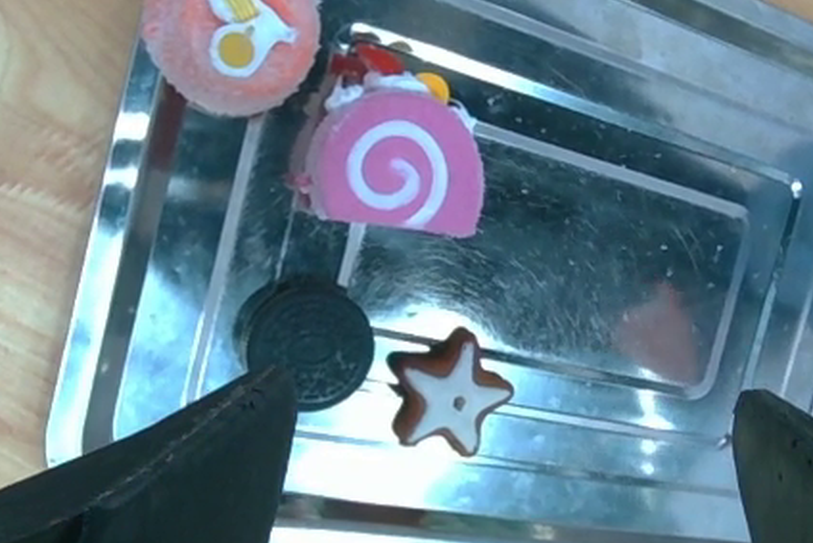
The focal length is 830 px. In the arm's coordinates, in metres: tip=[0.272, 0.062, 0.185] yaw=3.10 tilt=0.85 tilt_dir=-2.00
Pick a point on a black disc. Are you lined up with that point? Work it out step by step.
Black disc: at (305, 332)
Where the gripper would land if lowered straight down: (338, 295)
Gap right in the picture ≈ -0.011 m
Gap up in the picture ≈ -0.012 m
Picture right, in the arm's axes = (cos(yaw), sin(yaw)) = (cos(3.10), sin(3.10)) = (-0.999, 0.042)
Picture up, in the arm's axes = (-sin(yaw), cos(yaw)) = (-0.042, -0.999)
Move = gap right × picture right + gap up × picture up = -0.011 × (-0.999, 0.042) + (-0.012) × (-0.042, -0.999) = (0.011, 0.012) m
Target = tip + move = (0.272, 0.062) + (0.011, 0.012) = (0.283, 0.074) m
Length of the move = √(0.011² + 0.012²) = 0.016 m
Lined up (within 0.02 m)? 0.016 < 0.02, so yes
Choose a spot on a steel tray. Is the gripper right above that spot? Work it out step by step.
Steel tray: at (706, 141)
Where the gripper would land if lowered straight down: (338, 295)
Gap right in the picture ≈ 0.162 m
Gap up in the picture ≈ 0.064 m
Picture right, in the arm's axes = (cos(yaw), sin(yaw)) = (cos(3.10), sin(3.10)) = (-0.999, 0.042)
Picture up, in the arm's axes = (-sin(yaw), cos(yaw)) = (-0.042, -0.999)
Move = gap right × picture right + gap up × picture up = 0.162 × (-0.999, 0.042) + 0.064 × (-0.042, -0.999) = (-0.165, -0.057) m
Target = tip + move = (0.272, 0.062) + (-0.165, -0.057) = (0.107, 0.005) m
Length of the move = √((-0.165)² + (-0.057)²) = 0.175 m
Lined up (within 0.02 m)? 0.175 ≥ 0.02, so no
